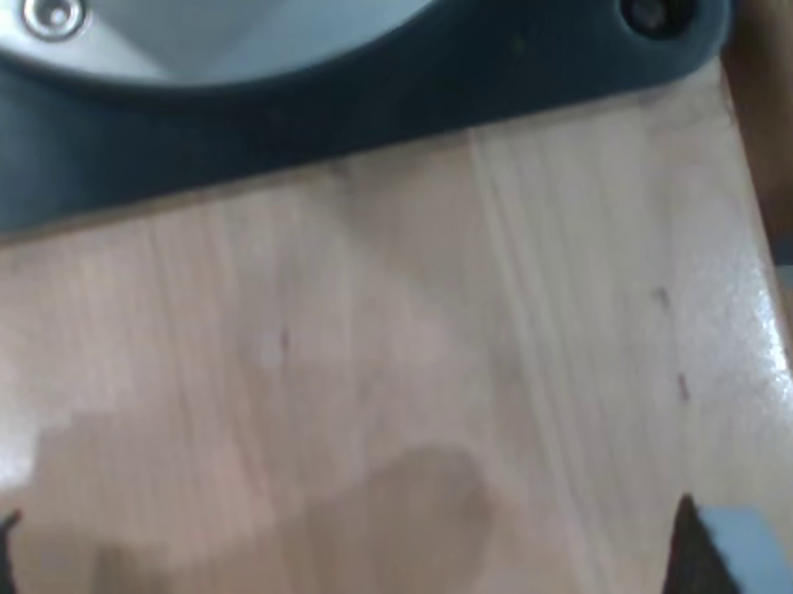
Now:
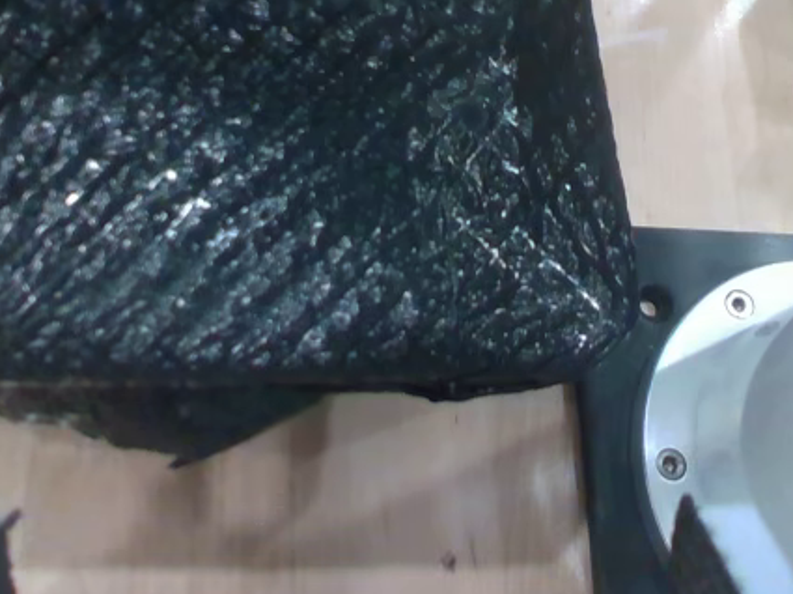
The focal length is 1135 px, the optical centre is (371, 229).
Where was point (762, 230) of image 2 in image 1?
out of view
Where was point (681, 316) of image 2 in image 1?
out of view
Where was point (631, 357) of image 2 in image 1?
out of view
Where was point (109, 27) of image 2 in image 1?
out of view
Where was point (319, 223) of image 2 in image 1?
out of view
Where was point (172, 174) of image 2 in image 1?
out of view
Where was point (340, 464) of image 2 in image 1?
out of view
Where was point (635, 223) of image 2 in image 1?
out of view
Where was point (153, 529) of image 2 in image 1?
out of view
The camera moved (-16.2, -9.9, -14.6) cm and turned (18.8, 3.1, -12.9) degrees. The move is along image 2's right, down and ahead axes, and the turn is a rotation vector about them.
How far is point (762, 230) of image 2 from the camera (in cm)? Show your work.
Match in image 1: out of view, so can't triangulate
Depth ≈ 36.6 cm
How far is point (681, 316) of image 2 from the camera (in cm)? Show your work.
Match in image 1: out of view, so can't triangulate
Depth ≈ 33.6 cm
